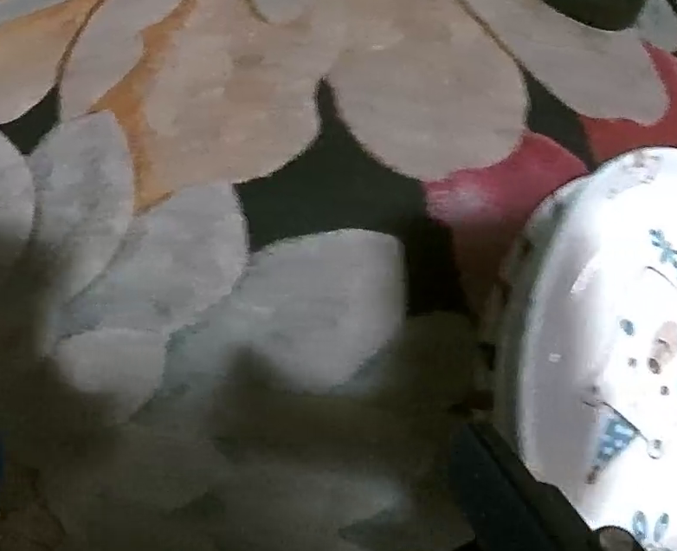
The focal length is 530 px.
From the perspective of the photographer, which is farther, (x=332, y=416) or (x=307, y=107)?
(x=307, y=107)

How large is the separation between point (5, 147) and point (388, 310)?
0.719 feet

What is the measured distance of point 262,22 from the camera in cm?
26.8

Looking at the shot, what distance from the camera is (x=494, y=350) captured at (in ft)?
0.663

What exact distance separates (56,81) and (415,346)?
237mm

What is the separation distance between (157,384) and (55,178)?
119 millimetres

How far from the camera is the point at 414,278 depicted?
0.798ft

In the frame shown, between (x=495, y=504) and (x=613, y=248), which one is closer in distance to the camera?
(x=495, y=504)

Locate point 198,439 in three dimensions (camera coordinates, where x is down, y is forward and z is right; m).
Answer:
(0.073, 0.221, -0.060)

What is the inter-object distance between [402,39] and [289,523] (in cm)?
24.9

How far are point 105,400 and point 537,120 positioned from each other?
260mm

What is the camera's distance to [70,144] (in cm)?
24.6

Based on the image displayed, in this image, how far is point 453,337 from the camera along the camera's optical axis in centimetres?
23.9

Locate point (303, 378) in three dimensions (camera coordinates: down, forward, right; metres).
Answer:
(0.045, 0.230, -0.015)

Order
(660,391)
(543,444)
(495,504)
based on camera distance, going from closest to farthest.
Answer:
(495,504) < (543,444) < (660,391)

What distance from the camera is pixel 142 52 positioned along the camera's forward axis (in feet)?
0.853

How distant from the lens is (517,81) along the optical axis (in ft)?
0.889

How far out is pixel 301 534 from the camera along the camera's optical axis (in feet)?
0.706

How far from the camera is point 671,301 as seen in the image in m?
0.218

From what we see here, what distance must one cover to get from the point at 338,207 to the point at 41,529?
21.2 cm

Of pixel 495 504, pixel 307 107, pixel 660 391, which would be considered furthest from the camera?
pixel 307 107

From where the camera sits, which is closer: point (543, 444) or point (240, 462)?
point (543, 444)

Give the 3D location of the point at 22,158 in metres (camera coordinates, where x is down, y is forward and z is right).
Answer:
(-0.064, 0.243, -0.166)
